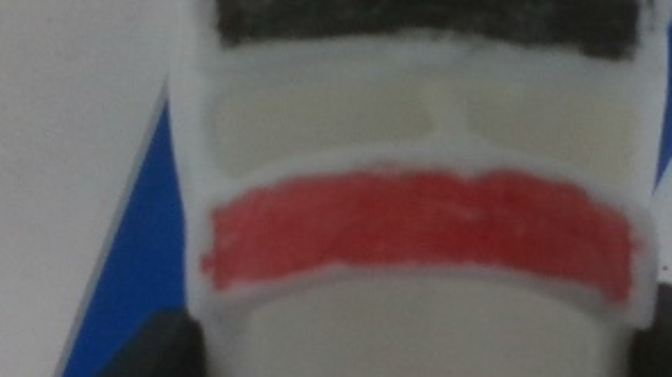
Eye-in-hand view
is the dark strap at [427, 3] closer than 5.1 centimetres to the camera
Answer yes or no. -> no
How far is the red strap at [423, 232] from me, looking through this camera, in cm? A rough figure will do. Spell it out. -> nine centimetres
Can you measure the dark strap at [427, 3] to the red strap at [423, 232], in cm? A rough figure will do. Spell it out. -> two centimetres
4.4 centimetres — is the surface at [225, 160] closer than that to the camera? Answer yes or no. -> no
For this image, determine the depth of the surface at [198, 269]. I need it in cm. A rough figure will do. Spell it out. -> ten centimetres
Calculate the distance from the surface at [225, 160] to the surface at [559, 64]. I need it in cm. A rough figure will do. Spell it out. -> three centimetres
